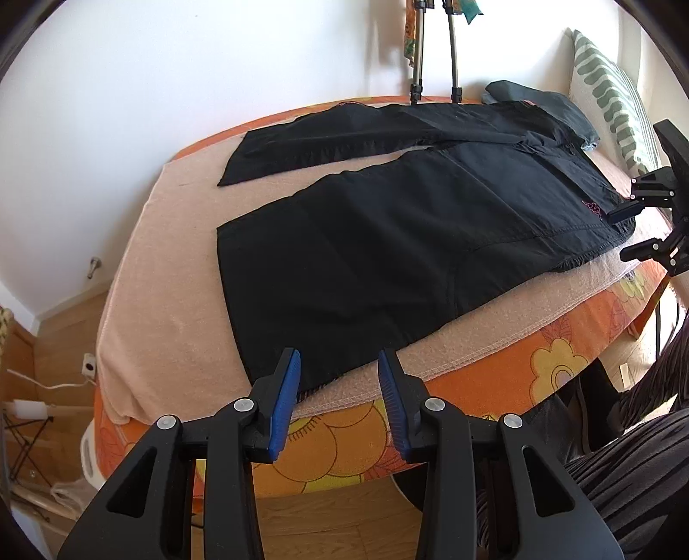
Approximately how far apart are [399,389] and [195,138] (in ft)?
2.22

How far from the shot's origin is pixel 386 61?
0.46 metres

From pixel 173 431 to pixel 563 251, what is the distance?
12.18 inches

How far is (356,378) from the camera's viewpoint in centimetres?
15.7

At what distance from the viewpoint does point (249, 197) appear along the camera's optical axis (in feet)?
0.93

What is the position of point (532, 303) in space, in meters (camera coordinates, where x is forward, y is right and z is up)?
(0.170, 0.151, -0.013)

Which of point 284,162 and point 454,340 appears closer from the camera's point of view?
point 454,340

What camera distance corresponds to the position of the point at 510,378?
0.14 meters

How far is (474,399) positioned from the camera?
14.0 cm

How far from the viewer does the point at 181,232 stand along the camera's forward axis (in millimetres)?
267

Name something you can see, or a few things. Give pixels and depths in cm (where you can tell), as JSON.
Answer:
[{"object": "green-striped pillow", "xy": [611, 99]}, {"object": "peach towel", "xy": [172, 276], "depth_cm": 22.9}, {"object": "dark grey garment", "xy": [538, 97]}, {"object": "orange flowered sheet", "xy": [560, 345], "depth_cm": 14.8}]

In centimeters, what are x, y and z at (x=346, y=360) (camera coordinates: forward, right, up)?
(16.3, 0.4, -4.6)

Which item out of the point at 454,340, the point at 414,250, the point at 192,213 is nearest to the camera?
the point at 454,340

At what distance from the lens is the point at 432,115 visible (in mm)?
406

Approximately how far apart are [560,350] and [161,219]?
45.9 centimetres

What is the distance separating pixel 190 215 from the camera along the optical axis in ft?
0.93

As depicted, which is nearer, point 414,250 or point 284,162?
point 414,250

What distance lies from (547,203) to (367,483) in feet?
1.10
